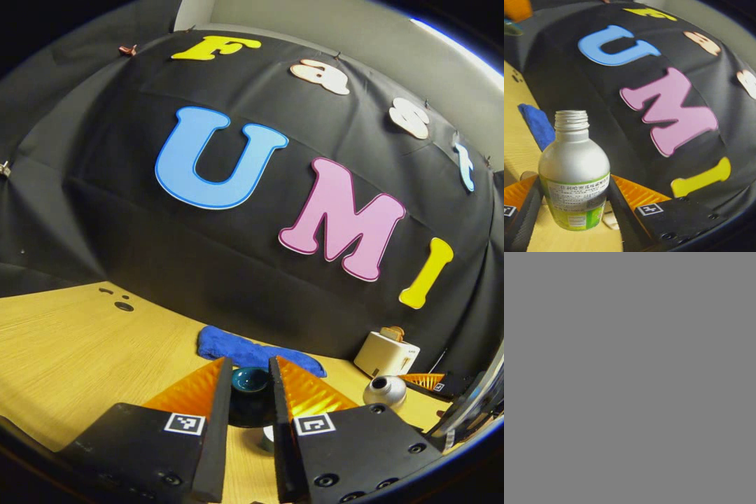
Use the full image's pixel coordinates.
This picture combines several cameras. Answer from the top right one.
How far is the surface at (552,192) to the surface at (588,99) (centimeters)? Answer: 45.3 cm.
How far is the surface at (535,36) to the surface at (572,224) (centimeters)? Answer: 76.7 cm.
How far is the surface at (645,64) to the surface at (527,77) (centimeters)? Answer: 53.6 cm.
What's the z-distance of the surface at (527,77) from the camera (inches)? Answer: 18.6 in.
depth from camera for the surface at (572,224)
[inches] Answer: 3.9 in.
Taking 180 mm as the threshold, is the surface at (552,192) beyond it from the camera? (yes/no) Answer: No.
